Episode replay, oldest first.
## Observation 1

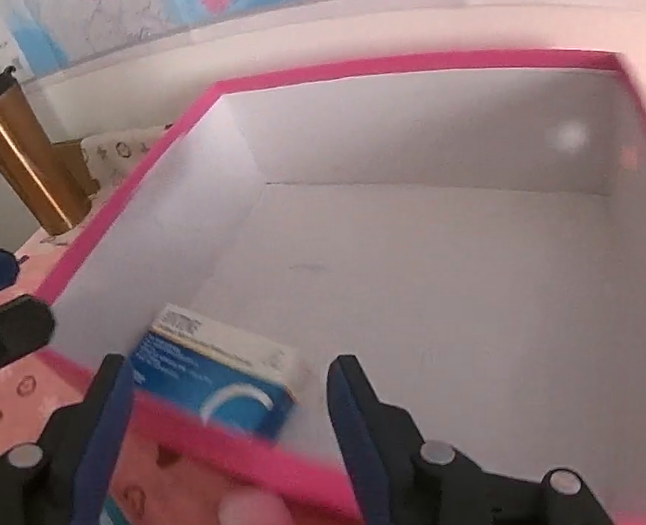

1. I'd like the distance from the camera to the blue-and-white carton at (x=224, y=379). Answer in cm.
From the viewpoint of this photo, the blue-and-white carton at (x=224, y=379) is 23.9 centimeters away.
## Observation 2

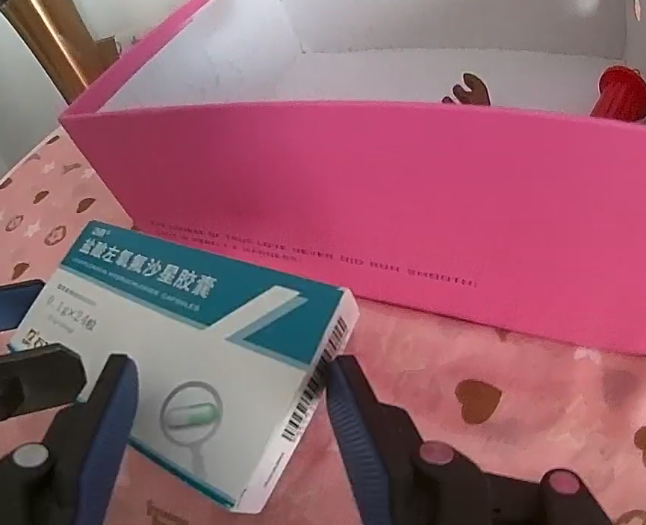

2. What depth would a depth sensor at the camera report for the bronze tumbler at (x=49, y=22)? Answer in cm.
By my estimate, the bronze tumbler at (x=49, y=22) is 38.1 centimeters from the camera.
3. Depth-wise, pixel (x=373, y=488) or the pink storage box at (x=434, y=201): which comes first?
Checking pixel (x=373, y=488) against the pink storage box at (x=434, y=201), the one with less depth is pixel (x=373, y=488).
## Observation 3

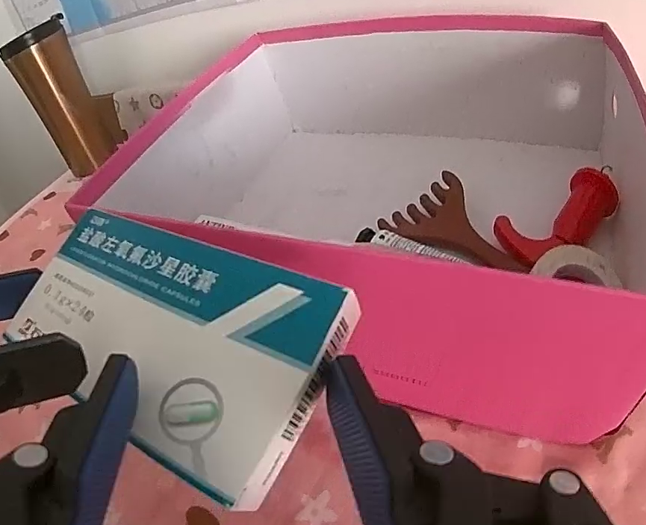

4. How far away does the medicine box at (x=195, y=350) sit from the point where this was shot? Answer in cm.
Looking through the camera, the medicine box at (x=195, y=350) is about 12.4 centimeters away.
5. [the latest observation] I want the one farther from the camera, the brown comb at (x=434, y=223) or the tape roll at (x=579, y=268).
Comparing the tape roll at (x=579, y=268) and the brown comb at (x=434, y=223), the more distant object is the brown comb.
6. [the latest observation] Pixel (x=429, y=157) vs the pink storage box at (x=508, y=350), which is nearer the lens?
From the camera's viewpoint, the closer of pixel (x=429, y=157) and the pink storage box at (x=508, y=350) is the pink storage box at (x=508, y=350).
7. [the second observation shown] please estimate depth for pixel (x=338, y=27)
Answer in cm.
Pixel (x=338, y=27) sits 35.6 centimeters from the camera.
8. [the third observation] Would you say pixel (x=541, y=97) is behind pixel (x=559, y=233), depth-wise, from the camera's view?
Yes
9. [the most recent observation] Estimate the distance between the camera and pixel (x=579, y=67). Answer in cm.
The distance from the camera to pixel (x=579, y=67) comes out to 27.3 centimeters.
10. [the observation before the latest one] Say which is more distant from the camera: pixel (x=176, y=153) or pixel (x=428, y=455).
Of pixel (x=176, y=153) and pixel (x=428, y=455), the one sitting further away is pixel (x=176, y=153).
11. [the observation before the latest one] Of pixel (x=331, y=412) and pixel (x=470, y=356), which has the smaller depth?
Looking at pixel (x=331, y=412) and pixel (x=470, y=356), the camera sits closer to pixel (x=331, y=412).
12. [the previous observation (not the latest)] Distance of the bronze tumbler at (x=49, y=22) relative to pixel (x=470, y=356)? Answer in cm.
The Euclidean distance from pixel (x=470, y=356) to the bronze tumbler at (x=49, y=22) measures 50.1 centimeters.
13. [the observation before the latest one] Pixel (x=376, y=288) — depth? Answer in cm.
The range from the camera to pixel (x=376, y=288) is 20.2 centimeters.
